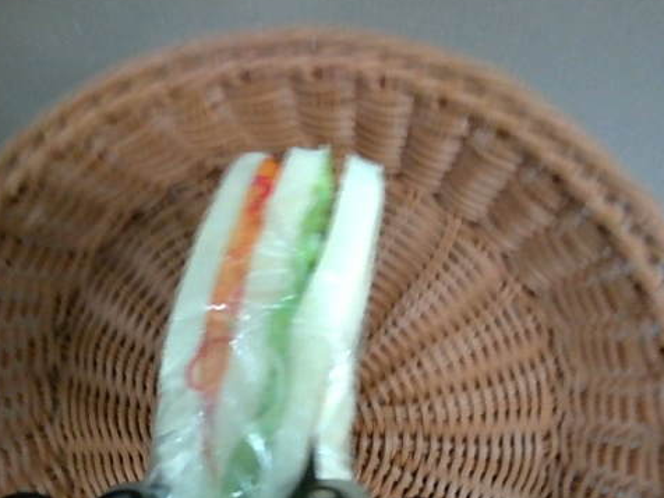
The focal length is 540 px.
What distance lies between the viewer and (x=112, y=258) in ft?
0.75

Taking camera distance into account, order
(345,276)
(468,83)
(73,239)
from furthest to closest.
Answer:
(73,239) → (468,83) → (345,276)

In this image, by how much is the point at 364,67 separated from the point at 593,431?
0.518ft

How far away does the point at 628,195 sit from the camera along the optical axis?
6.74 inches

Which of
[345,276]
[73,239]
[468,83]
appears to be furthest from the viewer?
[73,239]

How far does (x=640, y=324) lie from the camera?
17.9 cm

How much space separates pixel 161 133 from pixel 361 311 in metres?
0.10

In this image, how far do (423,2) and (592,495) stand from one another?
205 mm

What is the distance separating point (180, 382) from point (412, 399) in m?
0.12

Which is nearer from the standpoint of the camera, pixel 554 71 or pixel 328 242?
pixel 328 242

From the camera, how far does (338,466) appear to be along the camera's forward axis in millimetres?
132

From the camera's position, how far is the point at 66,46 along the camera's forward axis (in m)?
0.24

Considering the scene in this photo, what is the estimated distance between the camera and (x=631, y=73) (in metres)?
0.23

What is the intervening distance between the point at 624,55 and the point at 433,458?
0.18m

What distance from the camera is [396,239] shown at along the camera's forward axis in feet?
0.72

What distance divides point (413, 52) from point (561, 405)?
148mm

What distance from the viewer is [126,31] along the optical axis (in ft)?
0.77

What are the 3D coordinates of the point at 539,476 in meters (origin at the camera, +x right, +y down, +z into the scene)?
(0.085, 0.094, 0.221)

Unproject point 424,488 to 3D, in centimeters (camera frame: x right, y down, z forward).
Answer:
(3.9, 10.1, 22.3)

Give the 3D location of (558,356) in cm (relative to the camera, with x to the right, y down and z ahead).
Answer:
(8.9, 4.3, 21.6)

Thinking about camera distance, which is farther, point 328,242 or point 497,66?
point 497,66

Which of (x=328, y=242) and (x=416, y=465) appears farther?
(x=416, y=465)

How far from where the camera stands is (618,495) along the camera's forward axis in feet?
0.64
